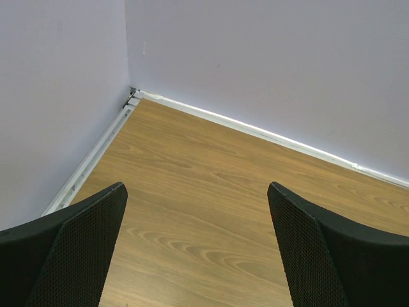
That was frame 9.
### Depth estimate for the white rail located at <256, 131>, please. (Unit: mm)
About 634 mm.

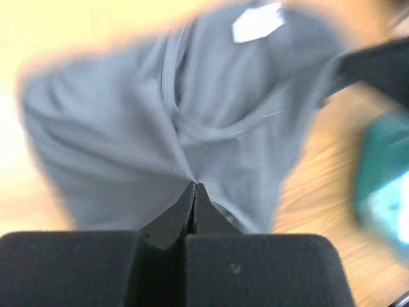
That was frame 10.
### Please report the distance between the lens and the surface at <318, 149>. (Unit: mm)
About 355 mm.

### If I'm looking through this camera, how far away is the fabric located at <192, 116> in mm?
About 259 mm.

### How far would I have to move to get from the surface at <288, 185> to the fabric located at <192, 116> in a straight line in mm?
About 164 mm.

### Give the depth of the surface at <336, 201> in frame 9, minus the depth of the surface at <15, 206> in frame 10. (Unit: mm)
354 mm.

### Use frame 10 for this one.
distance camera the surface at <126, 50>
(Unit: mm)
About 229 mm.

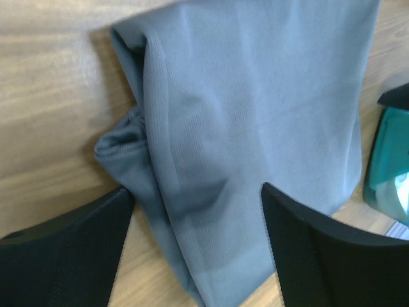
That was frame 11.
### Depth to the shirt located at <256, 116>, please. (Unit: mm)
About 174 mm.

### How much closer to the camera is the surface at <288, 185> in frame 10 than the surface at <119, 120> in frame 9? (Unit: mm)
249 mm.

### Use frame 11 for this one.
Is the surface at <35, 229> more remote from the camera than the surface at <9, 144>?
No.

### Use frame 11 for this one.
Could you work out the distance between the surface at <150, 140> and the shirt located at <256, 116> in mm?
About 81 mm.

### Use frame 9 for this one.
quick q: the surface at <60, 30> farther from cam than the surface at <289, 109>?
No.

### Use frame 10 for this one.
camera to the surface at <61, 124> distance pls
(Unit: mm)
About 206 mm.

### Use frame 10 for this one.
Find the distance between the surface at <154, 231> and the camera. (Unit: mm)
About 78 mm.

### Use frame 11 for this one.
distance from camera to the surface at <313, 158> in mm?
About 212 mm.

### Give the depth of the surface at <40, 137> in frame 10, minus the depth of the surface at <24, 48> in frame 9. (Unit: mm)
-112 mm.

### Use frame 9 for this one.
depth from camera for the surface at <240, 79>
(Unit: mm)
About 558 mm.

